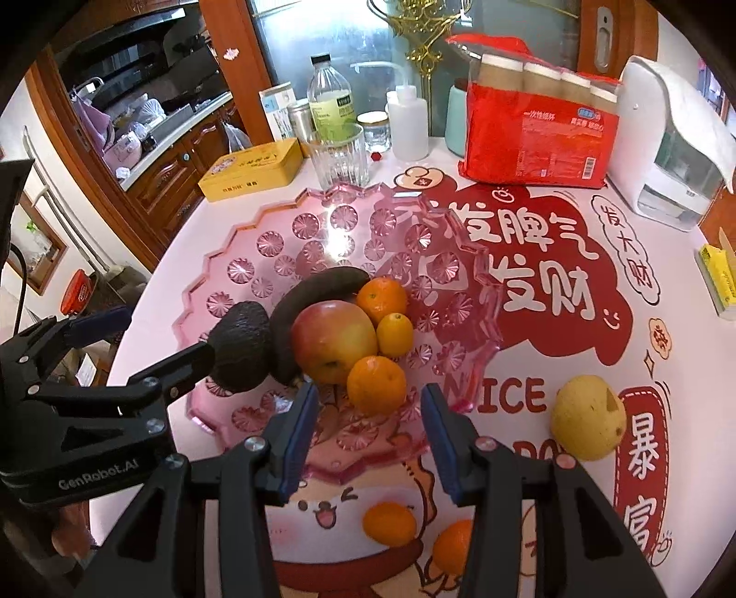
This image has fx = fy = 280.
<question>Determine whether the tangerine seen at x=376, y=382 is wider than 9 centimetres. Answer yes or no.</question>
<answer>No</answer>
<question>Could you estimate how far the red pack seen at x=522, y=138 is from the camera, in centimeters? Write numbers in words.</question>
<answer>Twenty-eight centimetres</answer>
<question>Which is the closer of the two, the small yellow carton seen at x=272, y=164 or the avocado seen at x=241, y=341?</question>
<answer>The avocado</answer>
